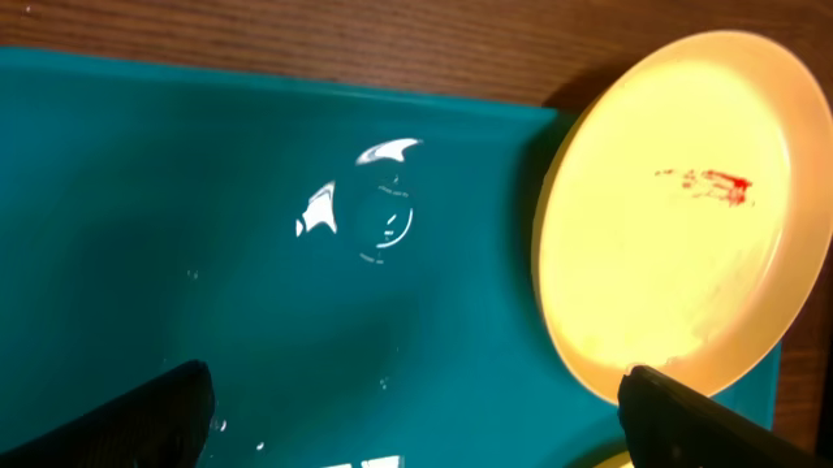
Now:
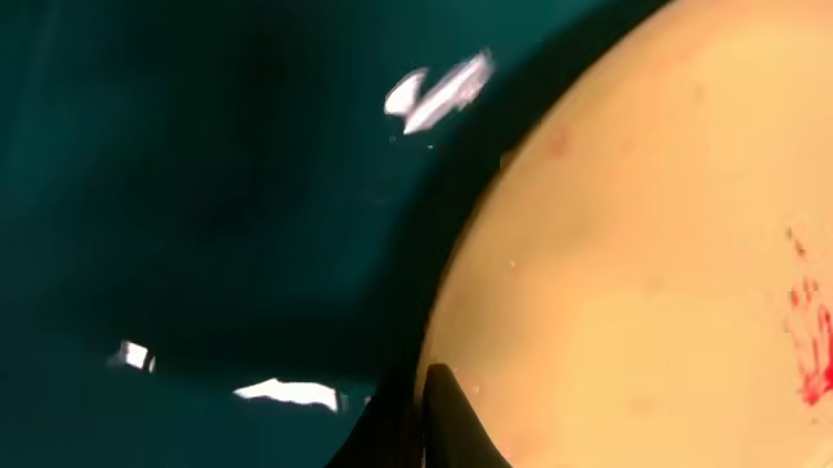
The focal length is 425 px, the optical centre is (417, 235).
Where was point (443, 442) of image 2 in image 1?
on the gripper
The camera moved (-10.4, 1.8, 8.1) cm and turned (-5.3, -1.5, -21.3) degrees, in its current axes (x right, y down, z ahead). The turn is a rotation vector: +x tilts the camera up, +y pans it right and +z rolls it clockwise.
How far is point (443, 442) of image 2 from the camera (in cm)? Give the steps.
Match in image 1: it moves with the camera, so can't triangulate
Estimated depth ≈ 6.1 cm
